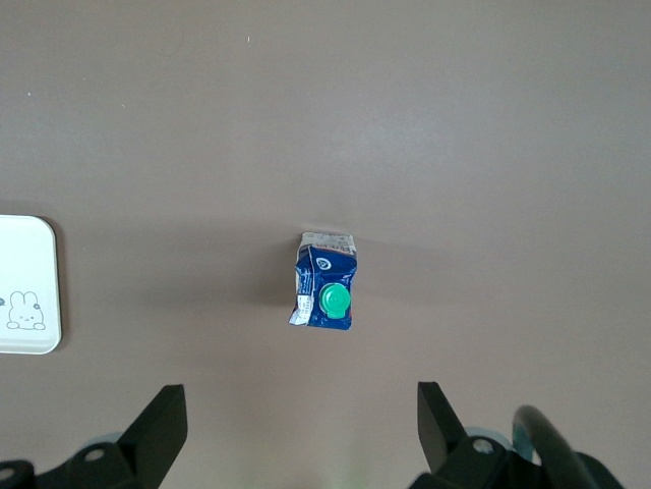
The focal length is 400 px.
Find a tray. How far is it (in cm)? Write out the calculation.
Location: (26, 286)
Edges: (31, 216), (31, 354)
Size in the image = 354 − 216 = 138 px
Actual size ≈ 22.2 cm
Distance from the camera = focal length × actual size / size in the image = 400 × 22.2 / 138 = 64.3 cm
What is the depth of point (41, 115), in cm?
57.2
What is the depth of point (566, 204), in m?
0.593
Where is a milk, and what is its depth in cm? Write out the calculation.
Location: (326, 293)
Edges: (296, 278), (352, 283)
Size in the image = √((352 − 296)² + (283 − 278)²) = 56 px
Actual size ≈ 5.8 cm
Distance from the camera = focal length × actual size / size in the image = 400 × 5.8 / 56 = 41.4 cm
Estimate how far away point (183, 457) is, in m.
0.668
